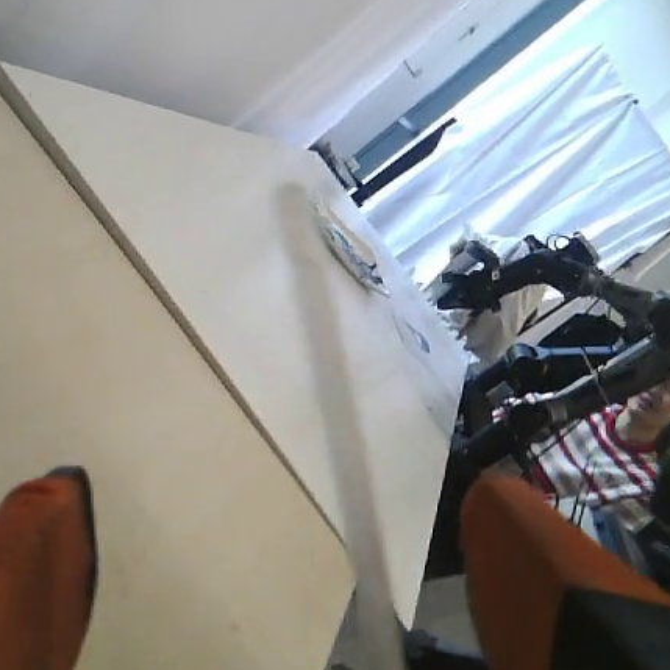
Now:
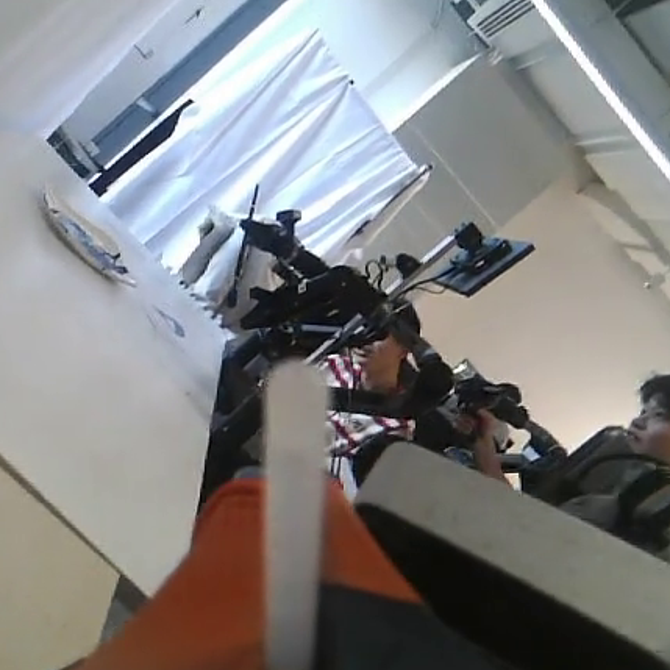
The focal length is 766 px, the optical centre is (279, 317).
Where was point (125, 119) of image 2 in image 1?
[387, 136]
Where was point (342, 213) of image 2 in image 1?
[609, 242]
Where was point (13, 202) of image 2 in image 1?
[287, 207]
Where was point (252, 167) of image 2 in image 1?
[513, 188]
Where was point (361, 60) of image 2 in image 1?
[648, 77]
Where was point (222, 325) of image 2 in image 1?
[466, 347]
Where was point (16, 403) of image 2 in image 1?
[282, 390]
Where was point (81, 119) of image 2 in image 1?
[345, 135]
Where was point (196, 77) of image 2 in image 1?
[461, 95]
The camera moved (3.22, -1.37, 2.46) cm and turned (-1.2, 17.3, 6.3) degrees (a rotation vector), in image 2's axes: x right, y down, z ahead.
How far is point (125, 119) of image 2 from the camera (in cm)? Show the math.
In image 1: (387, 136)
Lens distortion: small
With the camera's turn undone = (387, 136) rotated by (1.2, -17.3, -6.3) degrees = (132, 119)
Parallax in x = 132 - 125 = 7 px, too small to triangulate
Estimated depth ~ 532.3 cm
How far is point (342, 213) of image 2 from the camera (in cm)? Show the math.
In image 1: (609, 242)
Lens distortion: small
With the camera's turn undone = (609, 242) rotated by (1.2, -17.3, -6.3) degrees = (350, 211)
Parallax in x = 350 - 342 = 8 px, too small to triangulate
Estimated depth ~ 407.7 cm
